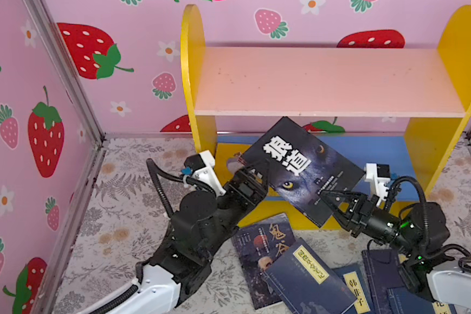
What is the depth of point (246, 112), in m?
0.72
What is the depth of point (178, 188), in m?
1.12
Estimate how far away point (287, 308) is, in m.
0.88
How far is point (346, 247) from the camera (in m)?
0.99
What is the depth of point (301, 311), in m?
0.87
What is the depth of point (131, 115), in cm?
120.9
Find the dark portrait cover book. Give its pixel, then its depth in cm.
(257, 245), 97.8 cm
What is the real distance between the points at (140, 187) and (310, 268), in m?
0.54
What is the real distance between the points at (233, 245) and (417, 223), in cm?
48.6
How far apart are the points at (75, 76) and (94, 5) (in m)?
0.23
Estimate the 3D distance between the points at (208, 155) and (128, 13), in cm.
48.0
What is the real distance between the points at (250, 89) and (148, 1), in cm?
41.1
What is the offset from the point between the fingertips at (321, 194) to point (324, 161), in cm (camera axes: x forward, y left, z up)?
2.7, -1.0, 6.5
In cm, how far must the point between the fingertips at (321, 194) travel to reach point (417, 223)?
19.4
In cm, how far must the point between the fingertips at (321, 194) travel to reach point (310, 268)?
22.3
